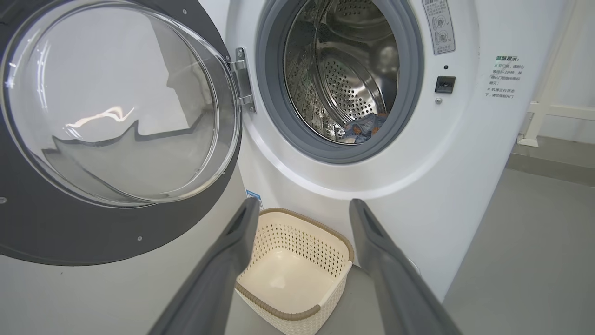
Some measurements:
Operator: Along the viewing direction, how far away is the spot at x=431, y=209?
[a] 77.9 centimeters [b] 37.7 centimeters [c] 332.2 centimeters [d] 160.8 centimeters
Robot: b
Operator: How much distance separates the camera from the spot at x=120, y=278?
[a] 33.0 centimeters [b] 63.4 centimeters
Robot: b
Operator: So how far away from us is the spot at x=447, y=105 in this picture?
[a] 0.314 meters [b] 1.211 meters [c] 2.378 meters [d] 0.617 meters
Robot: a
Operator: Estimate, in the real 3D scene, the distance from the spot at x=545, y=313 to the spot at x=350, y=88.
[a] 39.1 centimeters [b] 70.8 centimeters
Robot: b
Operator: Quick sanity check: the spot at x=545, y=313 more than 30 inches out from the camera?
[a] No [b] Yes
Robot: a
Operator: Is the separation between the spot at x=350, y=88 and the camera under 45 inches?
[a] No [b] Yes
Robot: b
